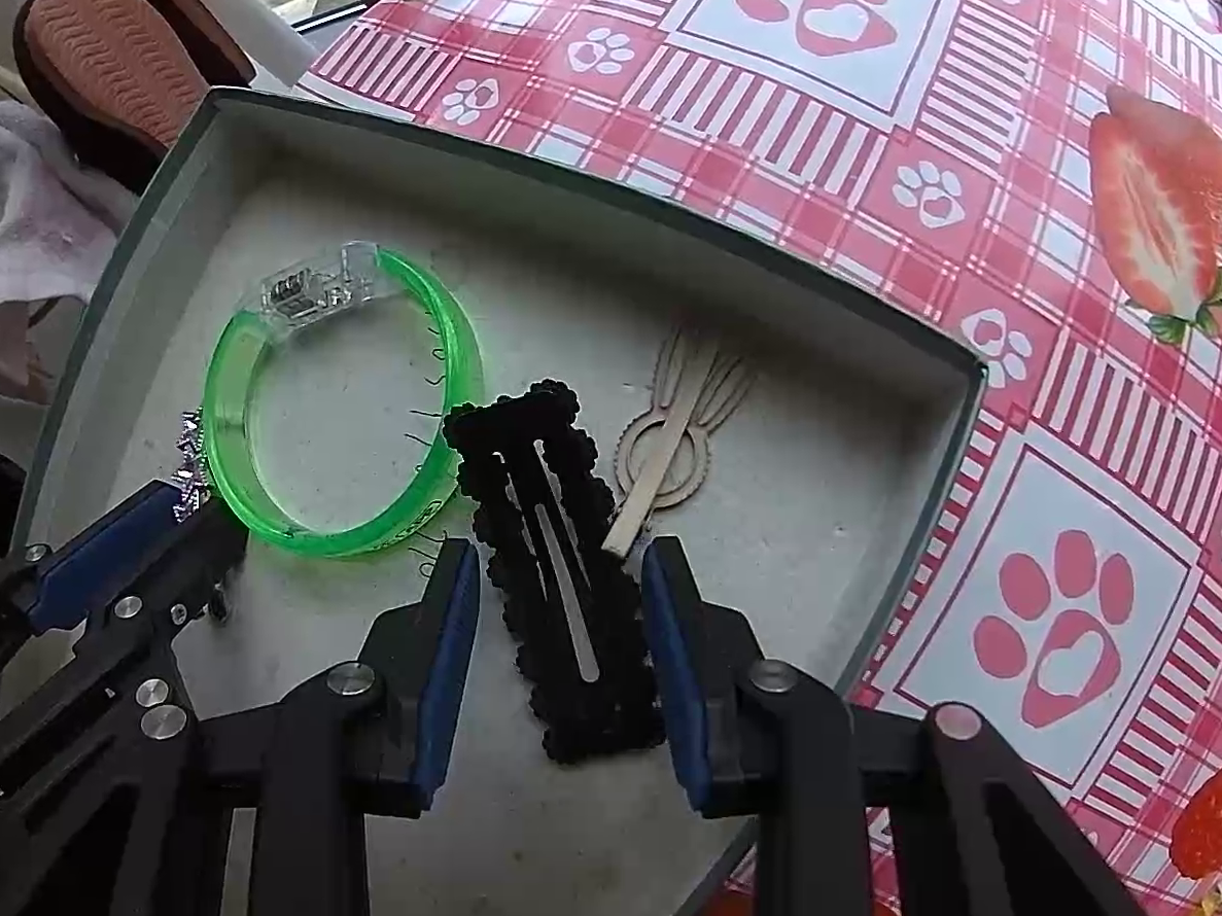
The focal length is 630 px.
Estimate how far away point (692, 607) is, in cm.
9.7
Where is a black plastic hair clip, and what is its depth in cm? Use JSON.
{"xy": [530, 466], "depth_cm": 12.8}
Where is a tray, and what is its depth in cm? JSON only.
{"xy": [513, 903], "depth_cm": 12.2}
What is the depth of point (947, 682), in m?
0.110
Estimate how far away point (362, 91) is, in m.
0.185
